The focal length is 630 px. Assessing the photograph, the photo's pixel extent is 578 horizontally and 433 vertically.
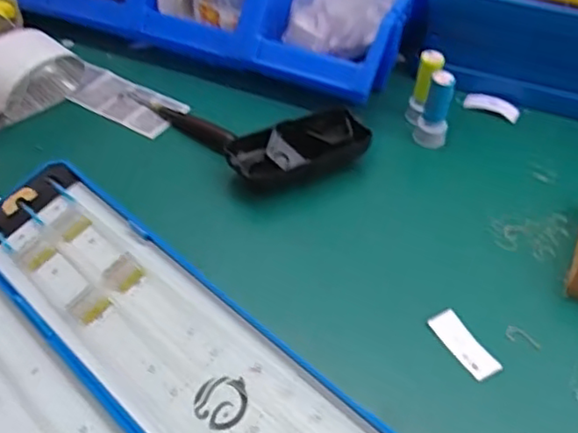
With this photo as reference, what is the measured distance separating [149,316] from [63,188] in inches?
5.11

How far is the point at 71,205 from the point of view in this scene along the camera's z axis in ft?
1.406

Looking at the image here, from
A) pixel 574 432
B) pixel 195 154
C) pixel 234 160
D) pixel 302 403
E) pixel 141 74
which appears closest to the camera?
pixel 302 403

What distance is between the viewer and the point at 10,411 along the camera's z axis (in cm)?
34.2

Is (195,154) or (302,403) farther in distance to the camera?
(195,154)

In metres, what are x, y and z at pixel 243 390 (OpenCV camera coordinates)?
(-0.025, 0.093, 0.336)

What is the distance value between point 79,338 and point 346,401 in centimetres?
16.2

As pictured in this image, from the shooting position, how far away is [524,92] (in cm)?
57.6

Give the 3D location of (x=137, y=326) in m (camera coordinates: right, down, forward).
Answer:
(-0.090, 0.066, 0.368)

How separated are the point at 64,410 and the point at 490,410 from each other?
0.791 feet

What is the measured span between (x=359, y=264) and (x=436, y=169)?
125mm

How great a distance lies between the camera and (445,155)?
53.3 cm

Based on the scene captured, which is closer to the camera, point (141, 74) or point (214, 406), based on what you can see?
point (214, 406)

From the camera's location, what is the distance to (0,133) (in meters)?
0.527

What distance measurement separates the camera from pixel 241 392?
1.103 feet

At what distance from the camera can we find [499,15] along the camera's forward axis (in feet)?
1.796

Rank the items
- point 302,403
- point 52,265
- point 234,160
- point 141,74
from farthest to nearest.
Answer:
point 141,74 → point 234,160 → point 52,265 → point 302,403

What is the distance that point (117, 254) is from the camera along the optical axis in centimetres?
40.2

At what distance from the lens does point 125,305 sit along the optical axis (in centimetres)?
37.8

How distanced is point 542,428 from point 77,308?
27.8 centimetres

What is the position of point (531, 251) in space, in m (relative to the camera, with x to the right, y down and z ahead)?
(0.169, 0.025, 0.458)

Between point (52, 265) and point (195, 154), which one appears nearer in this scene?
point (52, 265)

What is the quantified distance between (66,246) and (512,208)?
32.6 centimetres
